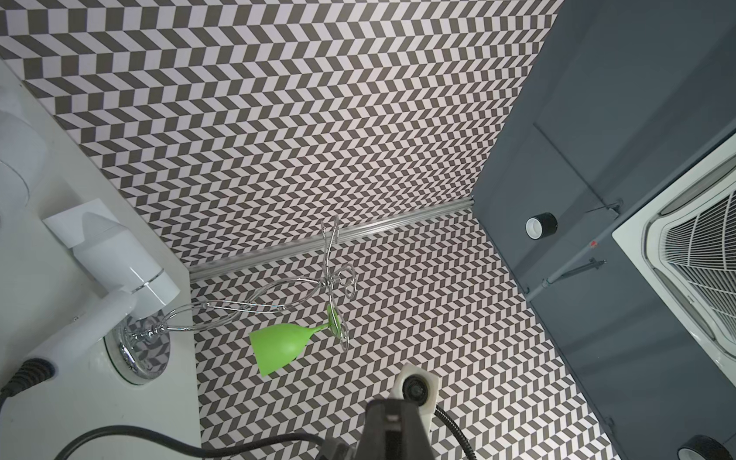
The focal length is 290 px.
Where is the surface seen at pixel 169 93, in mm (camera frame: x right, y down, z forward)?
(-329, -210, 513)

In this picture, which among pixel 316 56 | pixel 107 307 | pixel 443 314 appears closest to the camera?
pixel 107 307

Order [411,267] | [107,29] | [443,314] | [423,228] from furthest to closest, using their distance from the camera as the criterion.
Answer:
1. [423,228]
2. [411,267]
3. [443,314]
4. [107,29]

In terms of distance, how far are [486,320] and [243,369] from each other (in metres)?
0.704

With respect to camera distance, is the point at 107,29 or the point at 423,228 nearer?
the point at 107,29

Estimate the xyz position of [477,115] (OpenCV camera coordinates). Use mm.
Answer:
(319, -306, 853)

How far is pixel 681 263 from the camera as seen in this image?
1357 mm

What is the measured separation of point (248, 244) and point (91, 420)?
574 mm

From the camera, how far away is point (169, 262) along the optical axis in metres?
0.735

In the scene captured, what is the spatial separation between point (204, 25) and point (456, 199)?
0.946 m

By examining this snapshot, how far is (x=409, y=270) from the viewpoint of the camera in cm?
96.3

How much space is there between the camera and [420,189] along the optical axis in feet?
3.375

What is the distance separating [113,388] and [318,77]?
0.584 meters

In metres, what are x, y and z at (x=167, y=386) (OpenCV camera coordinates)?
(-0.378, 0.279, 0.548)

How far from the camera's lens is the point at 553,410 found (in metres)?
0.716

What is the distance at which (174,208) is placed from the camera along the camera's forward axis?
27.12 inches

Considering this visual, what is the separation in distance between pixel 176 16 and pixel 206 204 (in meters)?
0.378

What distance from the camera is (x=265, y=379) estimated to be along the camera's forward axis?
29.54 inches

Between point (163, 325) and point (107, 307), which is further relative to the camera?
point (163, 325)

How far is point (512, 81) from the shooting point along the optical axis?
804mm

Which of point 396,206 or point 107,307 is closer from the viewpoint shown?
point 107,307

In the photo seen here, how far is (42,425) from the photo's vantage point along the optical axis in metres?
0.296

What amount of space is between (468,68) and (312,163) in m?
0.434
